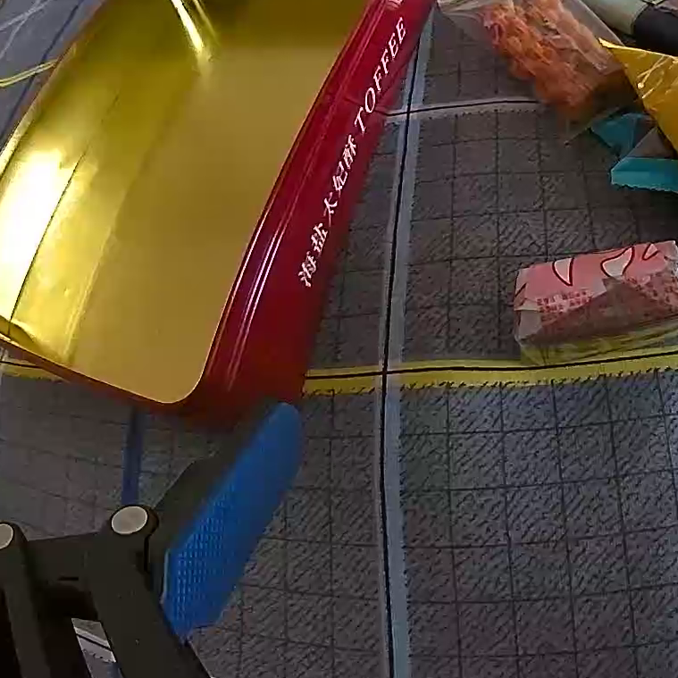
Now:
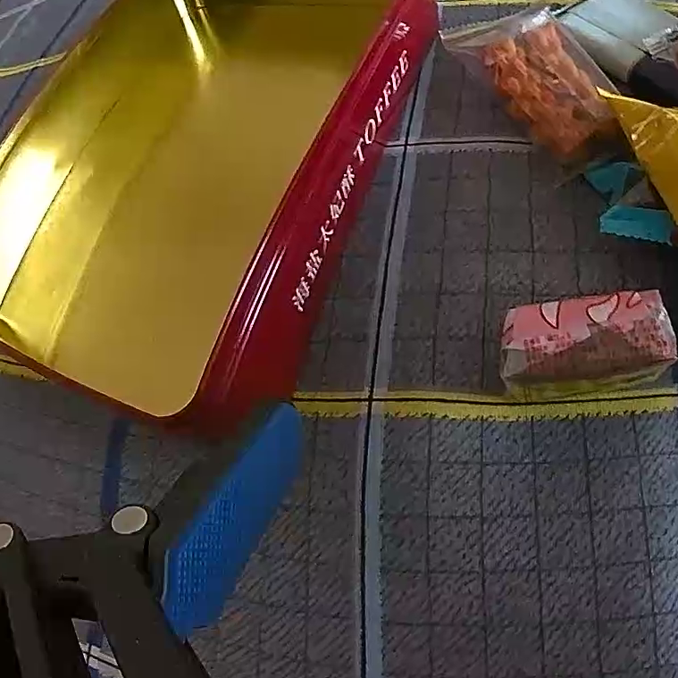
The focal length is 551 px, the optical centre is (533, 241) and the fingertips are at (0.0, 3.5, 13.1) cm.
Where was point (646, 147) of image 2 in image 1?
[653, 96]
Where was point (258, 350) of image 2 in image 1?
[264, 331]
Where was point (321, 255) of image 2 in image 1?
[326, 229]
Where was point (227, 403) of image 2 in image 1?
[234, 389]
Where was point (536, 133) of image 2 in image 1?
[540, 90]
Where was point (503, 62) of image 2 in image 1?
[502, 21]
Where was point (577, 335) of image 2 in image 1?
[592, 291]
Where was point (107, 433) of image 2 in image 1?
[126, 428]
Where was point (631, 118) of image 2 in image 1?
[637, 67]
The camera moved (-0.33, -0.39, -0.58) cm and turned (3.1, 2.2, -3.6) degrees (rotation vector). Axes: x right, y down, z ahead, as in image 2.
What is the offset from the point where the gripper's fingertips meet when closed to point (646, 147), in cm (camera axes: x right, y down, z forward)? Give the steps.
In image 1: (653, 96)
Lens distortion: too large to triangulate
Depth ≈ 18.5 cm
Right of the camera = (x − centre x) × depth ÷ focal length = (646 − 533) × 18.5 ÷ 551 = 3.8 cm
Down from the camera = (y − centre y) × depth ÷ focal length = (147 − 241) × 18.5 ÷ 551 = -3.2 cm
Offset = (right, down, depth) − fingertips = (3.8, -3.2, 18.5) − (0.0, 3.5, 13.1) = (3.8, -6.7, 5.4) cm
If I closed now, would that point be between the fingertips? no
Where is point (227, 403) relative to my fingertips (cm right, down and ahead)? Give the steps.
In image 1: (234, 389)
Lens distortion: too large to triangulate
Depth ≈ 12.7 cm
Right of the camera ≈ -8.2 cm
Down from the camera ≈ 4.4 cm
Offset = (right, down, depth) − fingertips = (-8.2, 4.4, 12.7) − (0.0, 3.5, 13.1) = (-8.2, 0.9, -0.4) cm
If I closed now, would that point be between the fingertips? no
